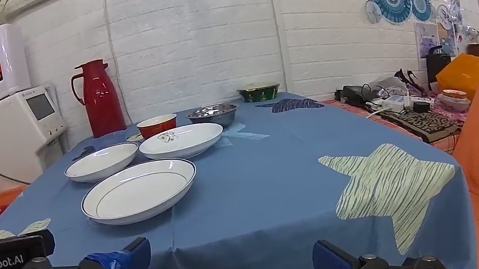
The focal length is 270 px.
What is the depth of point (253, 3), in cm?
95.6
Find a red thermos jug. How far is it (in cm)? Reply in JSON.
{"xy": [99, 98], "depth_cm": 88.7}
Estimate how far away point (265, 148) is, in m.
0.500
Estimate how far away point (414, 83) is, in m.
1.113
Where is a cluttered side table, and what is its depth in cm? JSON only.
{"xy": [410, 116], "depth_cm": 80.4}
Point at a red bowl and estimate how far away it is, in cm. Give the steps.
Pixel: (157, 125)
Endpoints: (139, 132), (176, 117)
Size in the image = sqrt((176 - 139)**2 + (132 - 117)**2) = 40 px
Actual size ~ 9.9 cm
Distance from the camera = focal length * actual size / size in the image = 270 * 9.9 / 40 = 66.8 cm
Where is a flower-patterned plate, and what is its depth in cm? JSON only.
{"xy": [182, 139], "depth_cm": 61.9}
